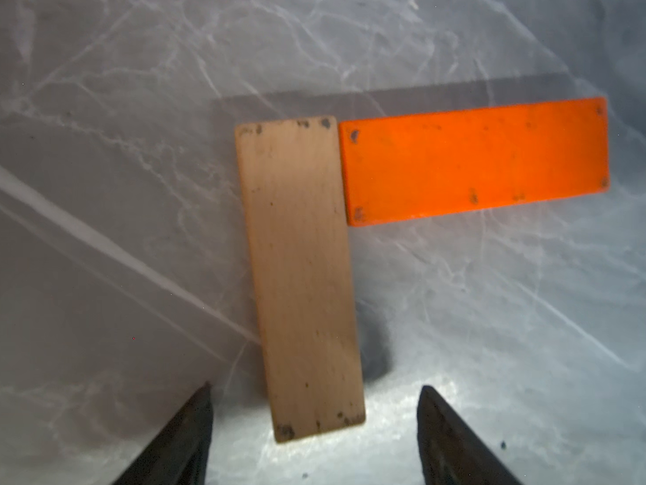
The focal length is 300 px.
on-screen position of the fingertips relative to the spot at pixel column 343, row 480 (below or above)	above
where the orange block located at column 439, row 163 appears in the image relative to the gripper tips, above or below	above
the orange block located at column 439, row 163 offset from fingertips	right: 3.7 cm, up: 6.6 cm, forward: 2.7 cm
